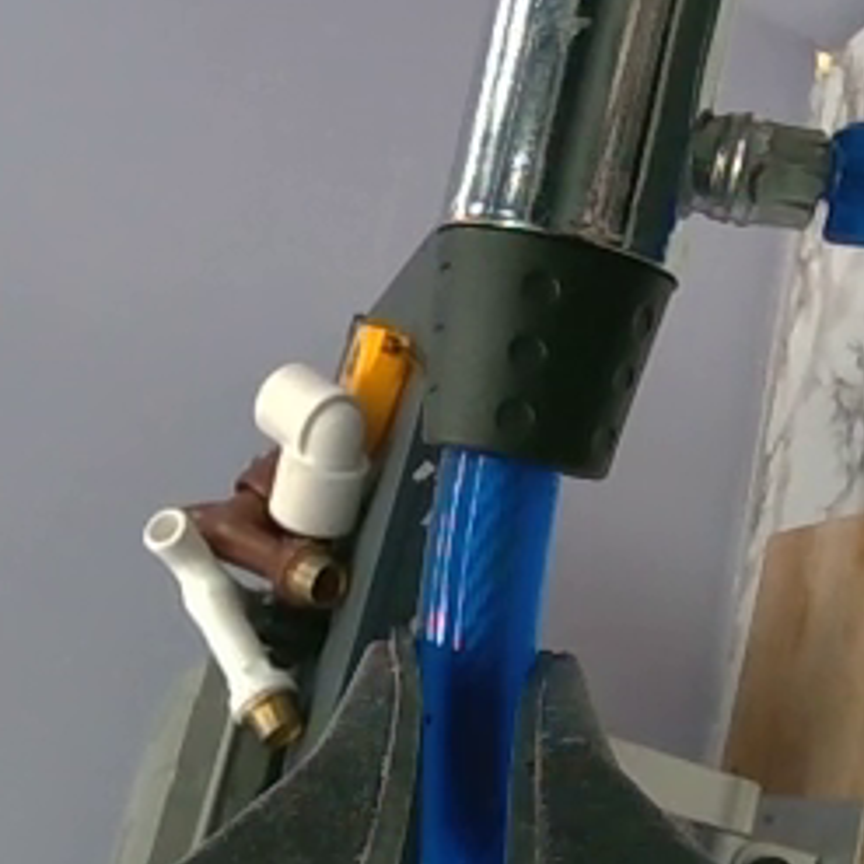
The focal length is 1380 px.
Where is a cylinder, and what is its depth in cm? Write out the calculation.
Pixel: (599, 61)
Endpoints: (499, 18), (713, 67)
Size in pixels = √((713 - 499)² + (67 - 18)²) = 220 px
True size ≈ 2.1 cm
Distance from the camera = focal length × true size / size in pixels = 1380 × 2.1 / 220 = 13.2 cm
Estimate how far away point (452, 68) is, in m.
0.94
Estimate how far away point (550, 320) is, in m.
0.13
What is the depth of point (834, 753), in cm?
75.3
